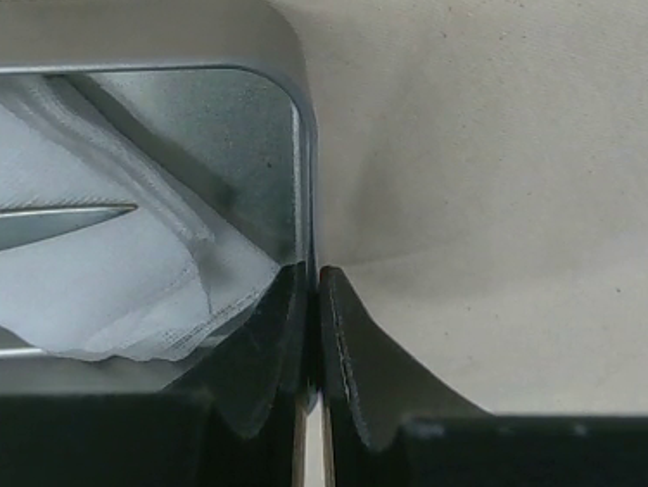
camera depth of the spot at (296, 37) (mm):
120
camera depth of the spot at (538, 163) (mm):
143
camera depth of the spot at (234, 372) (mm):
88
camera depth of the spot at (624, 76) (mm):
132
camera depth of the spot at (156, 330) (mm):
156
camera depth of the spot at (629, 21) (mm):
124
